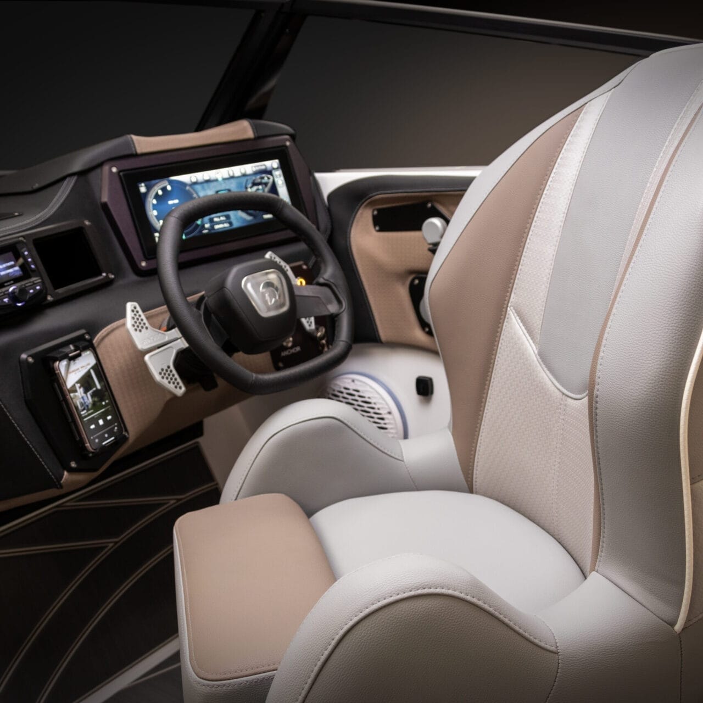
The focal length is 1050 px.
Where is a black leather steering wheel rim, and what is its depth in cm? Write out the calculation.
Location: (195, 317)
Edge pixels: (178, 206), (320, 373)
Apparent size = √((320 - 178)² + (373 - 206)²) = 219 px
Real size ≈ 34.5 cm
Distance from the camera = focal length × real size / apparent size = 1050 × 34.5 / 219 = 165.4 cm
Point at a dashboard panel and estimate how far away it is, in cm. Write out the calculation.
Location: (197, 178)
Edge pixels: (105, 210), (309, 180)
Apparent size = √((309 - 105)² + (210 - 180)²) = 206 px
Real size ≈ 37.7 cm
Distance from the camera = focal length × real size / apparent size = 1050 × 37.7 / 206 = 192.2 cm
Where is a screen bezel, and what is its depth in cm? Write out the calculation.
Location: (205, 165)
Edge pixels: (129, 207), (296, 182)
Apparent size = √((296 - 129)² + (207 - 182)²) = 169 px
Real size ≈ 30.7 cm
Distance from the camera = focal length × real size / apparent size = 1050 × 30.7 / 169 = 190.7 cm
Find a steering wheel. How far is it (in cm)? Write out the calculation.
Location: (255, 297)
Edge pixels: (165, 217), (334, 366)
Apparent size = √((334 - 165)² + (366 - 217)²) = 225 px
Real size ≈ 35.8 cm
Distance from the camera = focal length × real size / apparent size = 1050 × 35.8 / 225 = 167.1 cm
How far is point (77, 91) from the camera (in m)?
2.442
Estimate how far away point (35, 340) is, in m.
1.658
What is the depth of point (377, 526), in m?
1.527
